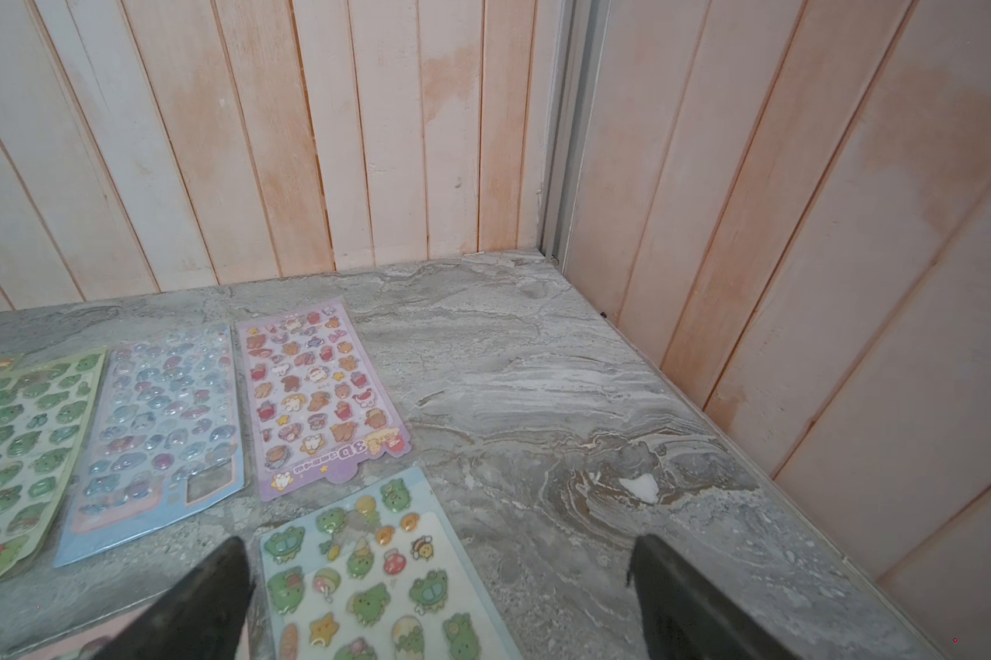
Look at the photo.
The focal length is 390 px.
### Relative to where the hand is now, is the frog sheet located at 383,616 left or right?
left

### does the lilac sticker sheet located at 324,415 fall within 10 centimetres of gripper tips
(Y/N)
N.

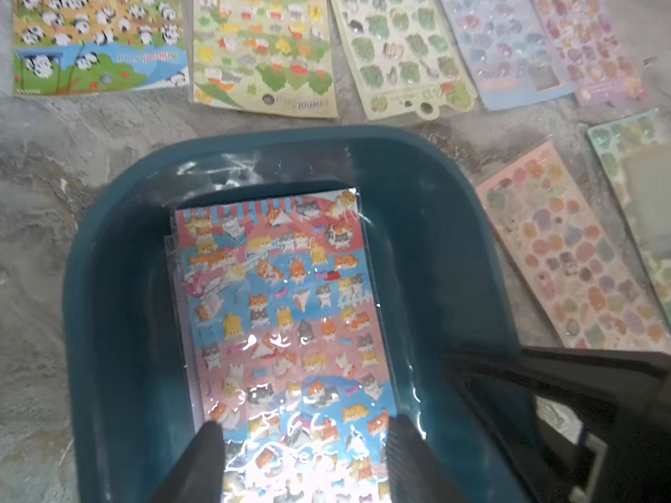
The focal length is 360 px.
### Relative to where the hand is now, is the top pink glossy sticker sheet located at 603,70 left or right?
right

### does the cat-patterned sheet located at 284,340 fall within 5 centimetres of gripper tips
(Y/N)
N.

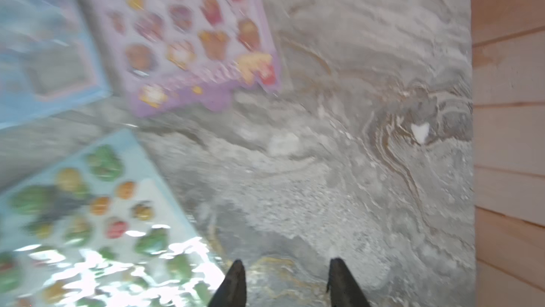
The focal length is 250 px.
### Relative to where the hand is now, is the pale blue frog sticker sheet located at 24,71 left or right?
left

